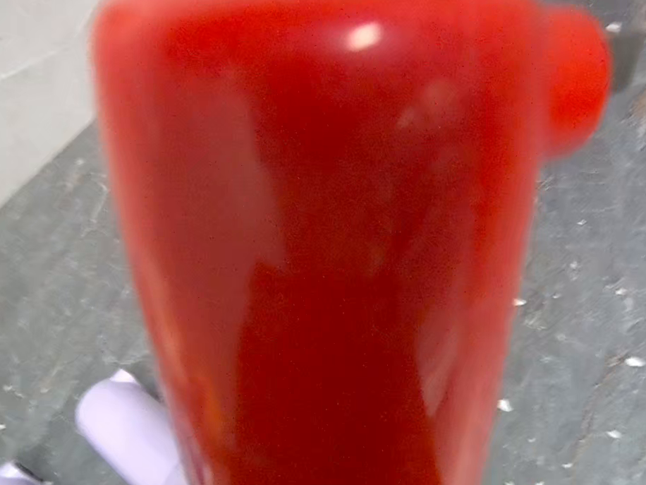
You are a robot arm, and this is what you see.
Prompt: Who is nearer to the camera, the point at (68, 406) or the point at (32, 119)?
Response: The point at (68, 406)

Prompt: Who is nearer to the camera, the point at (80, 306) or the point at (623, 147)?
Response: The point at (623, 147)

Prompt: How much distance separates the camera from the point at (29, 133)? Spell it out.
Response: Nineteen inches

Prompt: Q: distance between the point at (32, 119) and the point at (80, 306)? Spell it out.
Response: Eight inches

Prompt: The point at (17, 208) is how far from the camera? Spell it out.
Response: Nineteen inches

